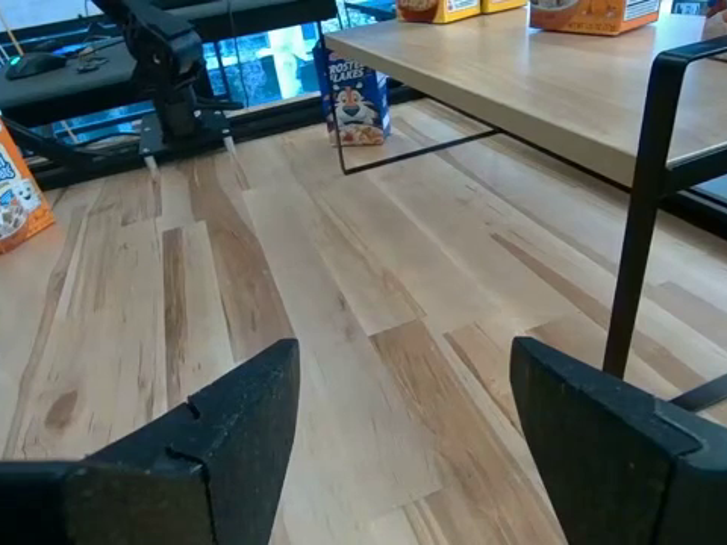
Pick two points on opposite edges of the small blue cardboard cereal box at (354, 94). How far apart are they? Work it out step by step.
Real size ≈ 7.8 cm
Edge pixels: (321, 98), (384, 91)
Apparent size = √((384 − 321)² + (98 − 91)²) = 63 px
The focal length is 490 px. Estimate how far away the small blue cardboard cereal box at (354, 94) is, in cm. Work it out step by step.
Depth = focal length × real size ÷ apparent size = 490 × 7.8 ÷ 63 = 60.7 cm
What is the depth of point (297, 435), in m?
0.271
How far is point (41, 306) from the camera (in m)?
0.414
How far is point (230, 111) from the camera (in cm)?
75.5
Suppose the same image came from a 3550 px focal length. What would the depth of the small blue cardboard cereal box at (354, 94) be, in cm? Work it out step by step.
Depth = focal length × real size ÷ apparent size = 3550 × 7.8 ÷ 63 = 439.5 cm
